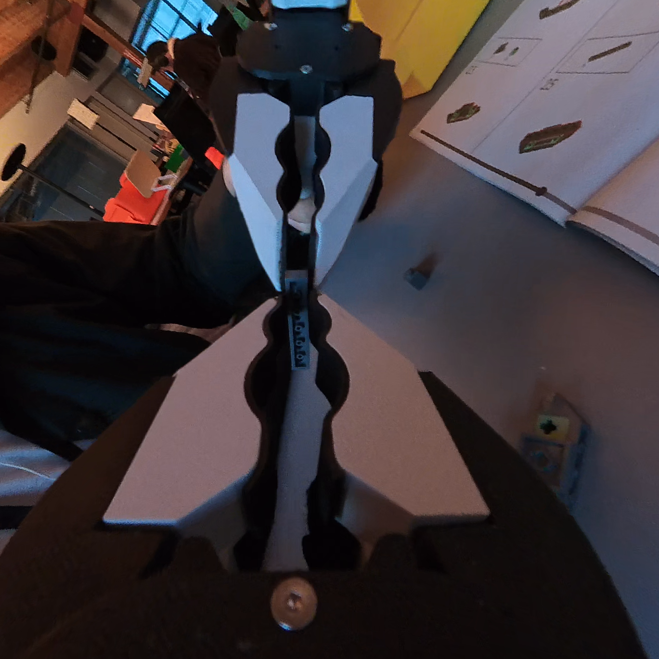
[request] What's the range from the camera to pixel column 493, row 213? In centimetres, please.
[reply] Approximately 21.4 centimetres
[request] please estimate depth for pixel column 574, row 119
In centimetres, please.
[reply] Approximately 19.9 centimetres
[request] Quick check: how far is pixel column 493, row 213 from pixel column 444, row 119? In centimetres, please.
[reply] Approximately 12.6 centimetres
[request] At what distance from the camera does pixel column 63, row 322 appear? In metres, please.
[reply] Approximately 0.323 metres
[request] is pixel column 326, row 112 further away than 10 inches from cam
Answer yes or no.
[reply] No
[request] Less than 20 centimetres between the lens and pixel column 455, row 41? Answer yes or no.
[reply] No
